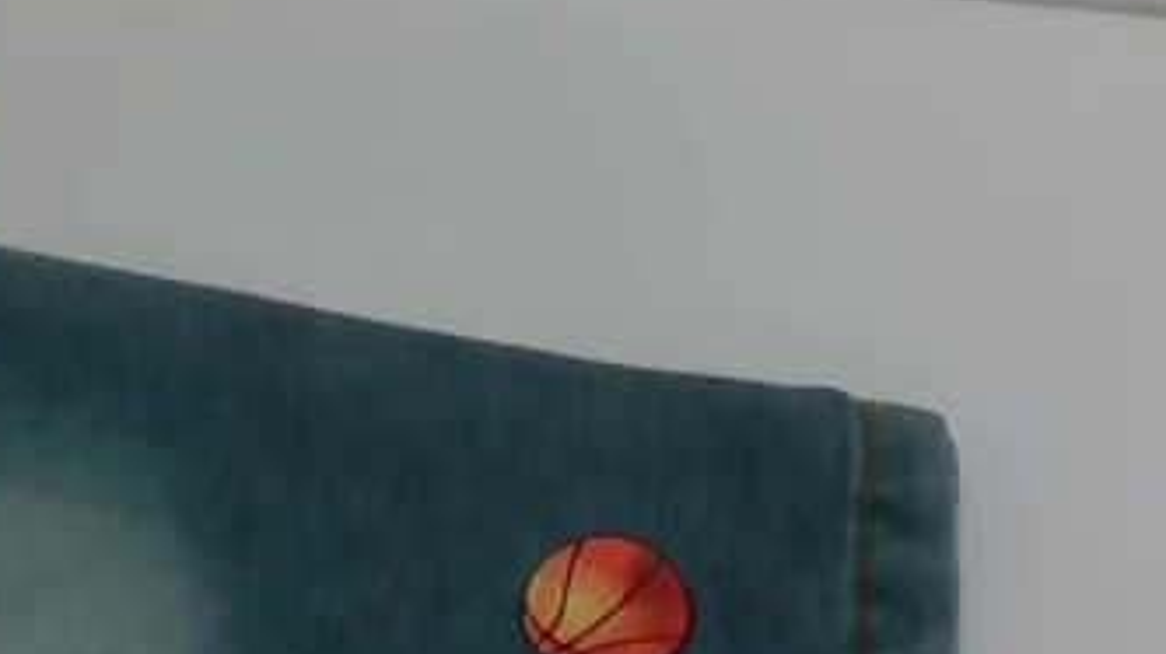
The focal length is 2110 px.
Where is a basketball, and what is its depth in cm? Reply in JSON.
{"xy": [607, 603], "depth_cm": 34.9}
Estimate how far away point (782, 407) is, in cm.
36.8
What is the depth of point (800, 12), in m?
0.45
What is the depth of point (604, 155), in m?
0.42
